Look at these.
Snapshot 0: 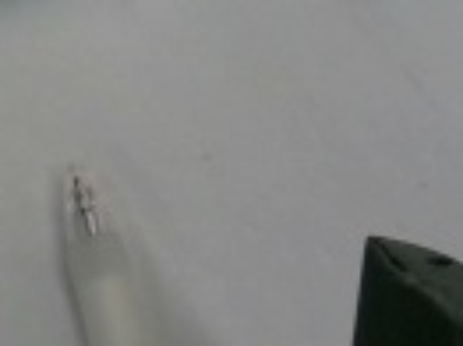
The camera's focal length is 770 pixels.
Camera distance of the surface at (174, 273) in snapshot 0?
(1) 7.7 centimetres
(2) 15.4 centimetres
(2)
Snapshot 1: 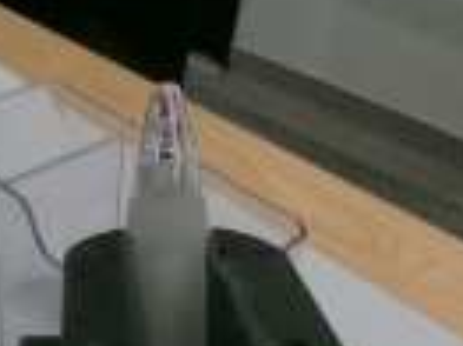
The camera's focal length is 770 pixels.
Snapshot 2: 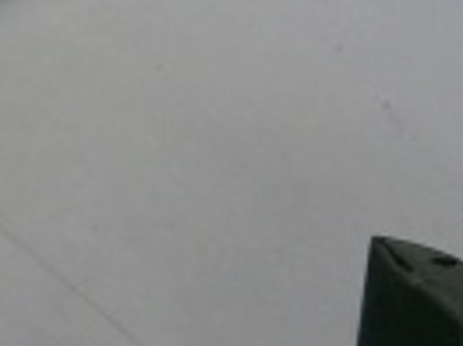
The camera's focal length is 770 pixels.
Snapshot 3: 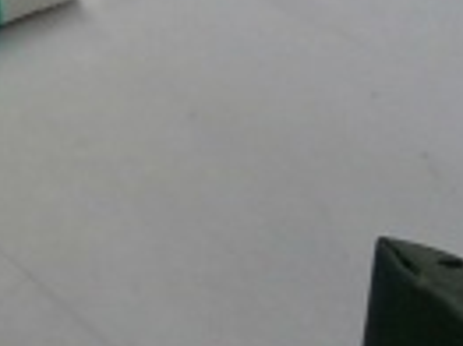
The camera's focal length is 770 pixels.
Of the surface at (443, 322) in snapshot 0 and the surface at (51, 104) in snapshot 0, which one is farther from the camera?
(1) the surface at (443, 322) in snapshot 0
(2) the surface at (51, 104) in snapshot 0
(2)
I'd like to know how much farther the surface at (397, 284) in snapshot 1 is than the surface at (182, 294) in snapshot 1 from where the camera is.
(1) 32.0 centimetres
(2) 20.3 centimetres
(1)
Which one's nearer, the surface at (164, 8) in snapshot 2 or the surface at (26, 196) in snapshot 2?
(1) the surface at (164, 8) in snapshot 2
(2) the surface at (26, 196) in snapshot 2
(2)
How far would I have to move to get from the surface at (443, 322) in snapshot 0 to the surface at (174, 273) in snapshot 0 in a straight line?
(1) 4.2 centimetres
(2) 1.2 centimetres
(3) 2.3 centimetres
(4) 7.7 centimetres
(4)
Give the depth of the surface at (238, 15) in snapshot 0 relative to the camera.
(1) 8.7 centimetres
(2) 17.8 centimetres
(2)
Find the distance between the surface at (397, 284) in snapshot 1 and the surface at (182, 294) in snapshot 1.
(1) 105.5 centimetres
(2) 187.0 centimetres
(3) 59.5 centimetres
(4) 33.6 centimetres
(4)
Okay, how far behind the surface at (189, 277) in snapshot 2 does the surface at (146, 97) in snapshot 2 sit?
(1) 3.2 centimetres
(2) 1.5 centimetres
(1)
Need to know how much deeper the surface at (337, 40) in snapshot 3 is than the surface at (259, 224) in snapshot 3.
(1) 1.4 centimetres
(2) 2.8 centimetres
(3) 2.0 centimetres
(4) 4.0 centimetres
(4)
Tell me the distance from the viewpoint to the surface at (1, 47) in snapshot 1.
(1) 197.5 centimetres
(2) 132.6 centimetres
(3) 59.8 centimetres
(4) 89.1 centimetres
(3)
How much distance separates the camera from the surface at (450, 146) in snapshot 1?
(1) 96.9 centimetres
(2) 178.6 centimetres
(2)
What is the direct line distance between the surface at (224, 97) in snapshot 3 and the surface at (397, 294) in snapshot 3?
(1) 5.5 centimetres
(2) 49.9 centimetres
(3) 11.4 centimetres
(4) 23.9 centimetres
(3)
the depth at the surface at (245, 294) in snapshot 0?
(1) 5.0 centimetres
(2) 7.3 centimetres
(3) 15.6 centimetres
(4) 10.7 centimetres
(3)
